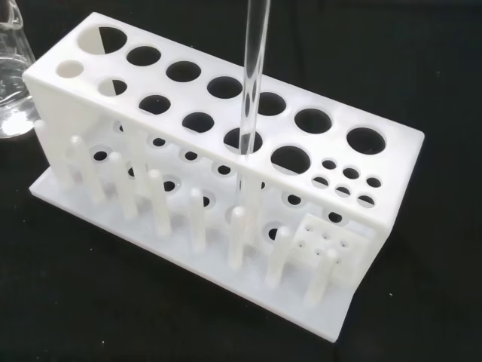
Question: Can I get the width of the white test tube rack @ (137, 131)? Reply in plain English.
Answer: The span of the white test tube rack @ (137, 131) from edge to edge is 12.2 cm.

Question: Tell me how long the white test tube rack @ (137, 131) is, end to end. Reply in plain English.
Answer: From one end to the other, the white test tube rack @ (137, 131) is roughly 22.5 cm.

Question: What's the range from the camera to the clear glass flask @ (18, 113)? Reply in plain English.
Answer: Measured from the camera, the clear glass flask @ (18, 113) is 34.8 cm away.

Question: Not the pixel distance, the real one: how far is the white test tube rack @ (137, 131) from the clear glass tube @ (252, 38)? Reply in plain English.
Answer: The clear glass tube @ (252, 38) lies at a distance from the white test tube rack @ (137, 131) of about 11.7 cm.

